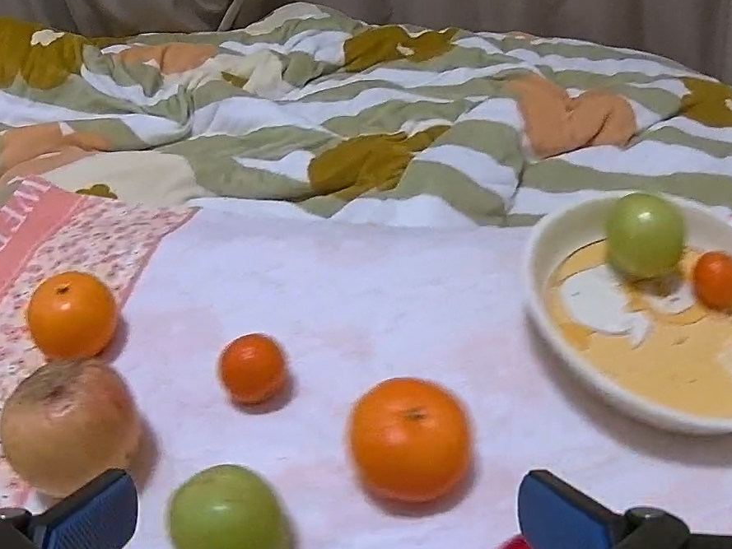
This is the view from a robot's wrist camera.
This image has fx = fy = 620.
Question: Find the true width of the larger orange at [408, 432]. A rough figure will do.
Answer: 5 cm.

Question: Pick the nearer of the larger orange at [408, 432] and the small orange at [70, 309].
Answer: The larger orange.

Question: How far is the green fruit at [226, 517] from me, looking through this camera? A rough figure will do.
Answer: 24 cm.

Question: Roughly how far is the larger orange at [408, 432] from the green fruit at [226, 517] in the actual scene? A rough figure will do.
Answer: 9 cm.

